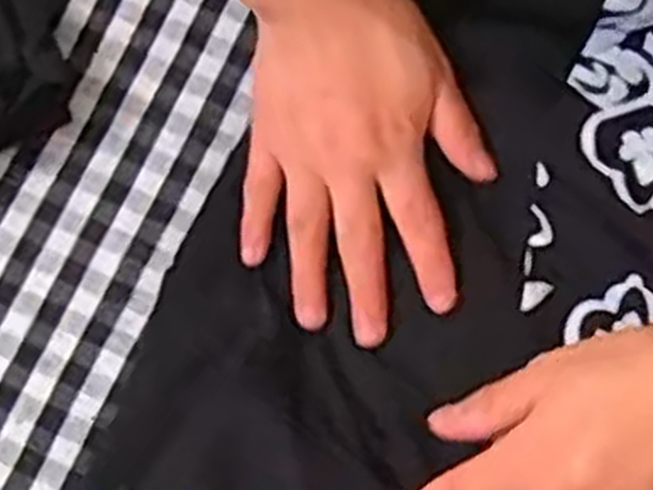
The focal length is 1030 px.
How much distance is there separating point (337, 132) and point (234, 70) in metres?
0.090

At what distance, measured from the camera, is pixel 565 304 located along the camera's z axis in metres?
0.459

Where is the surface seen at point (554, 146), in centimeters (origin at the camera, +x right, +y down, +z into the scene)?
(10.4, -4.5, 46.9)

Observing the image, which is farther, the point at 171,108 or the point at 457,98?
the point at 171,108

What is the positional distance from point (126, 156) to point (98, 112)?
0.027m

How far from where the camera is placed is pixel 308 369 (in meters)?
0.468

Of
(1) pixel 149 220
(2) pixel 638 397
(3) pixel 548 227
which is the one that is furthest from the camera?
(1) pixel 149 220

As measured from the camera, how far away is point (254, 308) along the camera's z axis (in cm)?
48.5

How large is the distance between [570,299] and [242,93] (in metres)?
0.195

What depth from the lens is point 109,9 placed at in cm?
54.0

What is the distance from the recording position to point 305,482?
44.3 cm

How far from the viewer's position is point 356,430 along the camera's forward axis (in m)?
0.450

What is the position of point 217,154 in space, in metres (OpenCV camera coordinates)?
(-0.054, -0.045, 0.518)

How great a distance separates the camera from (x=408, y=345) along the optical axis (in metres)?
0.464

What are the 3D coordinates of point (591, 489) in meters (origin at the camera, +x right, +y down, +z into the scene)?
(0.099, 0.091, 0.376)

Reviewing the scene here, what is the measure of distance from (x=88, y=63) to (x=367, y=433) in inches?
9.34

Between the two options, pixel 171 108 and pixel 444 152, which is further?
pixel 171 108

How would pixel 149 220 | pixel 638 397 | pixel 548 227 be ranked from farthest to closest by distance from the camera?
pixel 149 220
pixel 548 227
pixel 638 397

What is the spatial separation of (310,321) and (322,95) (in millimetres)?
104

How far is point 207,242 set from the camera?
50.1 cm

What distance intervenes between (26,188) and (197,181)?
8.4 cm

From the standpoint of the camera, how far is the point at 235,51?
0.533 m
